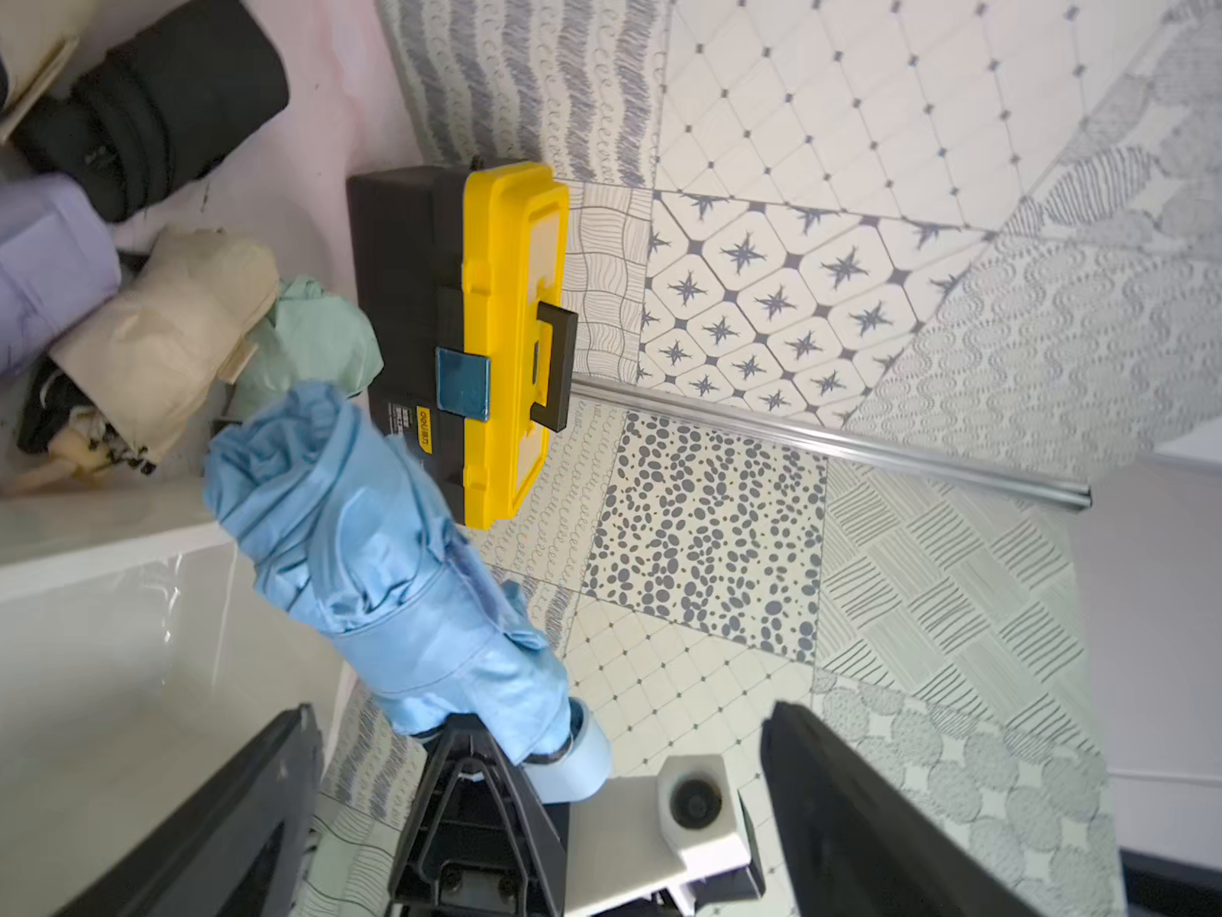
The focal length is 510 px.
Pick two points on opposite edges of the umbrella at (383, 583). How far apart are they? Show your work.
Physical size ≈ 16.9 cm
Endpoints: (253, 415), (553, 802)
Size in pixels = √((553 - 253)² + (802 - 415)²) = 490 px
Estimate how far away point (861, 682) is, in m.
0.70
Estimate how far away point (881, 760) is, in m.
0.66
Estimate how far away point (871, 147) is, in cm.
47.3
